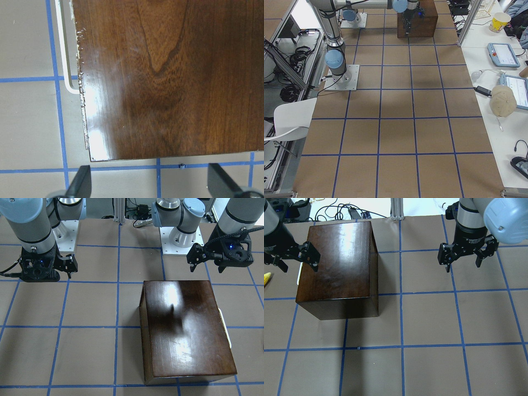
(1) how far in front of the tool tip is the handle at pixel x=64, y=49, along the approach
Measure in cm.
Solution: 15.0 centimeters
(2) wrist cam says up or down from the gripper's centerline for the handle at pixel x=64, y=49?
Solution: Up
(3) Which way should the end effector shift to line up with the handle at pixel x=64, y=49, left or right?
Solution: Left
